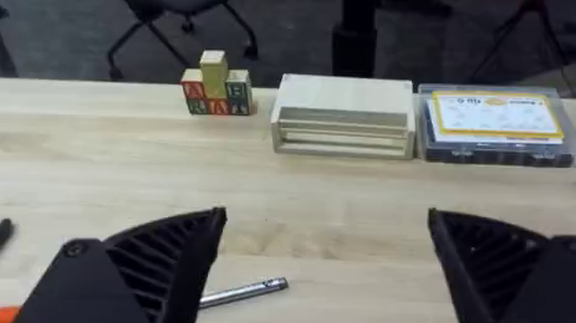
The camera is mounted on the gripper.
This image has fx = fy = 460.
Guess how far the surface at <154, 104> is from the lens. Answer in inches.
27.8 inches

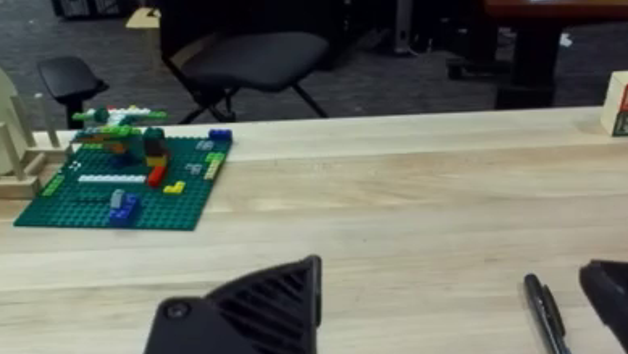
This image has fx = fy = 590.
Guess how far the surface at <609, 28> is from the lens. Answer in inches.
121.2 inches

